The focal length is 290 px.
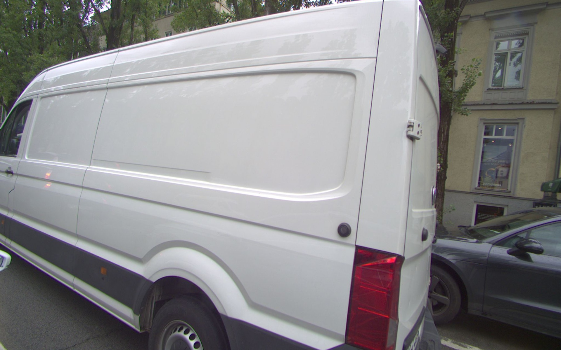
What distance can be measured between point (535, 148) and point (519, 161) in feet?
2.38

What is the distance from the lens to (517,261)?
125 inches

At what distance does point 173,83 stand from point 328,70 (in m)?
1.34

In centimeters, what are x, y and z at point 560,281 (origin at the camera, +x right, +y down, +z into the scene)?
(287, 98, 297)

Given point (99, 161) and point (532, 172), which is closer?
point (99, 161)

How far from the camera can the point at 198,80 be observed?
201 cm

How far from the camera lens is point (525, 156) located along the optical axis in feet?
39.7

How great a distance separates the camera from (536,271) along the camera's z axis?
3095 mm

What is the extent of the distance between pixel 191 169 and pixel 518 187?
1481 centimetres

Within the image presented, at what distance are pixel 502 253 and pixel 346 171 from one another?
3.19 metres

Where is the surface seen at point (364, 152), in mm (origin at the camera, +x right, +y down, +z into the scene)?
(398, -140, 1387)

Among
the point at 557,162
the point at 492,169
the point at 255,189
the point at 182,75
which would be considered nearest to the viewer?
the point at 255,189

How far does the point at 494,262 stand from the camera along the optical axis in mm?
3274

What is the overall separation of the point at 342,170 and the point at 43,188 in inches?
125

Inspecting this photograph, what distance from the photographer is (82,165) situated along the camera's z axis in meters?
2.64

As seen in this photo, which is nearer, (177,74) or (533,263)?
(177,74)

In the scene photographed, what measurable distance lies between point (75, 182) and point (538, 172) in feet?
50.9

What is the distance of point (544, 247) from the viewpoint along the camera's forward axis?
9.78ft

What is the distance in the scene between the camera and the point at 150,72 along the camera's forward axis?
2.31 metres

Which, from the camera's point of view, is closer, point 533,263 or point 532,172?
point 533,263

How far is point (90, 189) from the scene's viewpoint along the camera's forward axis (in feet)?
8.06

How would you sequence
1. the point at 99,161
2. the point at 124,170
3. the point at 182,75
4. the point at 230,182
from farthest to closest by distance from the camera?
1. the point at 99,161
2. the point at 124,170
3. the point at 182,75
4. the point at 230,182

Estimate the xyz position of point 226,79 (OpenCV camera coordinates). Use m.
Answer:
(-0.33, -0.60, 1.74)
